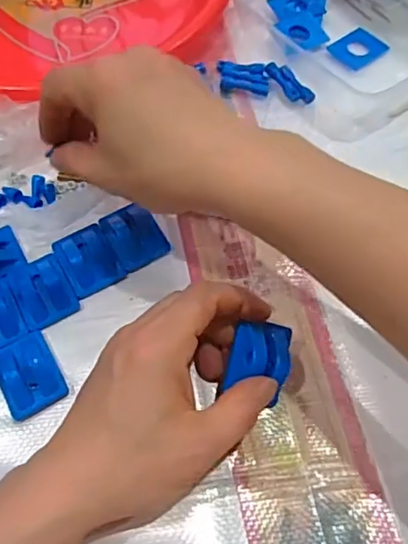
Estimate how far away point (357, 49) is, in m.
0.441
